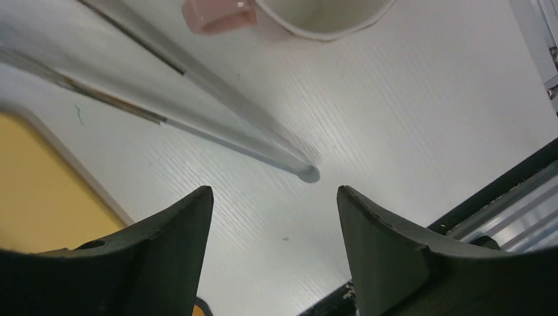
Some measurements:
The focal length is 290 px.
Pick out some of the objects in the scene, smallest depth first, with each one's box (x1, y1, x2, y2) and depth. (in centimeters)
yellow tray: [0, 108, 124, 253], 26.7 cm
metal tongs: [0, 44, 320, 183], 27.4 cm

